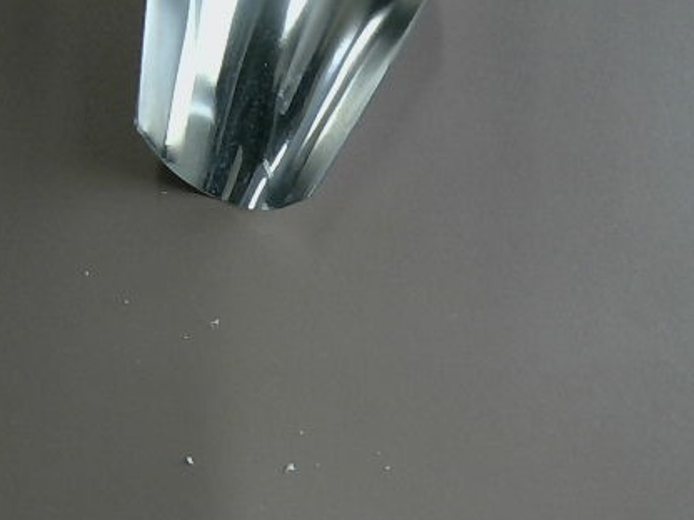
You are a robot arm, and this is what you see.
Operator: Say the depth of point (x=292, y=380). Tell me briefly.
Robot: Roughly 12 in from the viewpoint.
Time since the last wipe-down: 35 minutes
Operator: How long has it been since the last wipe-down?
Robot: It has been 35 minutes since the last wipe-down.
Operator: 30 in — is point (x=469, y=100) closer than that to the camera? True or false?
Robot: true
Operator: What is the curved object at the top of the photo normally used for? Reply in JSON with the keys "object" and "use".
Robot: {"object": "scoop", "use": "picking up and pouring loose material"}
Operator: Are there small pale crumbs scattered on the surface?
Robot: Yes, a few small pale crumbs are scattered on the surface.
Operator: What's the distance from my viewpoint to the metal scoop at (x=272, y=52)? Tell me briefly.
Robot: Depth: 11 in.
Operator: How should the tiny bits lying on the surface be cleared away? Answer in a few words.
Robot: Sweep or wipe them up gently.
